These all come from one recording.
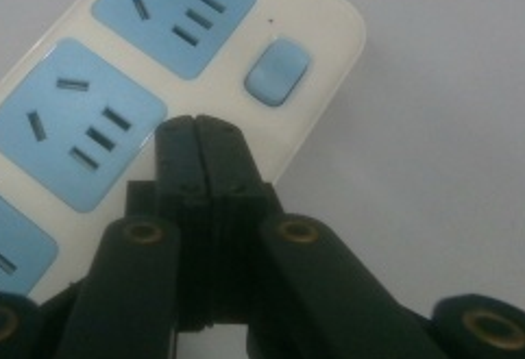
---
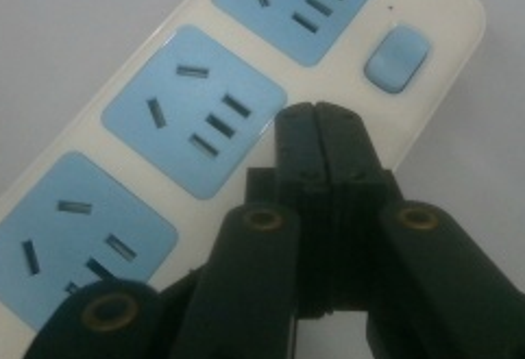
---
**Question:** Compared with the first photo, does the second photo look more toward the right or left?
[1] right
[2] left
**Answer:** [2] left

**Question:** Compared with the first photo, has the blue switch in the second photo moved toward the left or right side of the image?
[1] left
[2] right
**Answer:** [2] right

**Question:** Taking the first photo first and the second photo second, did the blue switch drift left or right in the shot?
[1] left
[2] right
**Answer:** [2] right

